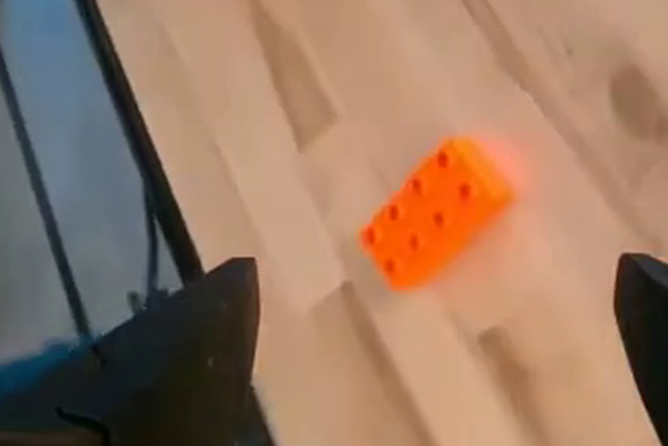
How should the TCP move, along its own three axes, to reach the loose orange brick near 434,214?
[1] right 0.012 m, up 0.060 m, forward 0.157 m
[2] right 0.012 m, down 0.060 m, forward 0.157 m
[2] right 0.012 m, down 0.060 m, forward 0.157 m
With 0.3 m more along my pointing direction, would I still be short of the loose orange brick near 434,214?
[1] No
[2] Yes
[1] No
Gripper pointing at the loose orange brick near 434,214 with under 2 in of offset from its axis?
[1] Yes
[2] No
[2] No
